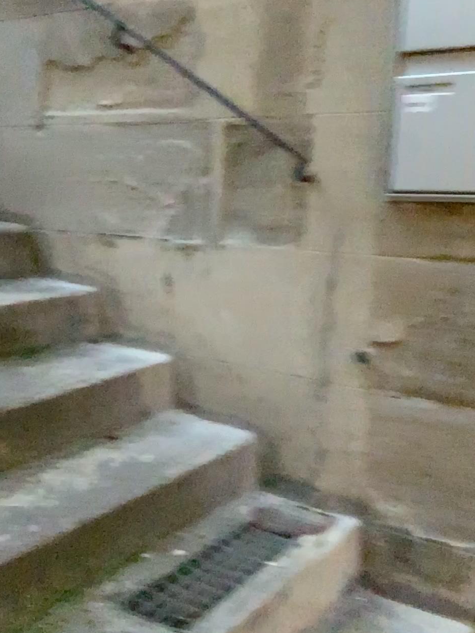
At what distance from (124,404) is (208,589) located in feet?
1.98

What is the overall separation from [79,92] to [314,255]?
925 mm

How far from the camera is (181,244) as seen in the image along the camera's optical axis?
2.25 meters

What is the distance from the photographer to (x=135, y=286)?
2.36 meters

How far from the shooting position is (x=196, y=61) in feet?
7.09

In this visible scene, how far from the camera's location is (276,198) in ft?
6.76

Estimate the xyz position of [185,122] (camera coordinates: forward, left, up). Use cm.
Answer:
(219, 14, 53)

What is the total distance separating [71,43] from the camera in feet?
7.91

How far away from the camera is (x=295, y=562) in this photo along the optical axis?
71.2 inches

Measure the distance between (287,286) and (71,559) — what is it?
843 millimetres

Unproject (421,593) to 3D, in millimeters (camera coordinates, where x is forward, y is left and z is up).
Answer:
(1936, -431, -653)

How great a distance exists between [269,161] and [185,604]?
1086mm

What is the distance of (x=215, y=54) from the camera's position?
6.96 ft

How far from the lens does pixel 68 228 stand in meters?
2.48

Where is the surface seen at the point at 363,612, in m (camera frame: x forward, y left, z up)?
(1.90, -0.29, -0.69)

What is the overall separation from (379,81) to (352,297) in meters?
0.50

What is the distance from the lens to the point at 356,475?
2011 millimetres

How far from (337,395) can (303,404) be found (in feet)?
0.33
